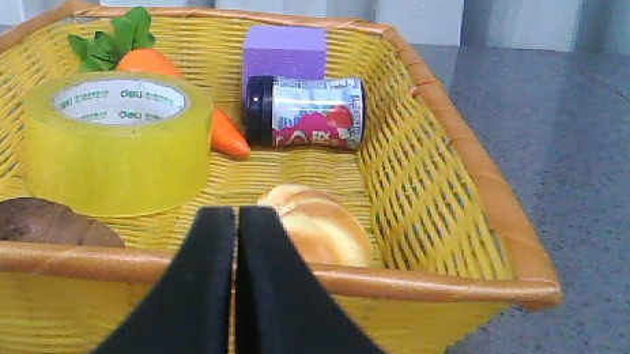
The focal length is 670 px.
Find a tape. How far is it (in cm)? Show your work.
Position in the image: (117, 142)
Edges: (25, 144), (208, 144)
Apparent span = 208 - 25 = 183 px
True span ~ 10.2 cm
Depth = focal length * true span / apparent span = 670 * 10.2 / 183 = 37.3 cm
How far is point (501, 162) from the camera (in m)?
0.469
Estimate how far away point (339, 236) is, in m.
0.282
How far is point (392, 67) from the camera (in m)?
0.488
